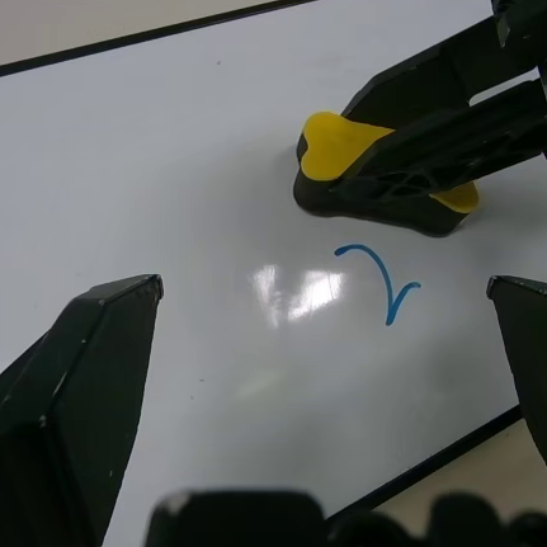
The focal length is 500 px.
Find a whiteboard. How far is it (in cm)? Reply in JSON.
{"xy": [81, 171], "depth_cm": 18.1}
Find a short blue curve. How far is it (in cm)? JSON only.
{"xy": [342, 250], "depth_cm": 18.6}
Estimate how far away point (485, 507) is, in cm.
5.6
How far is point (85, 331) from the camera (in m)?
0.071
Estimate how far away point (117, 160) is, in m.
0.185
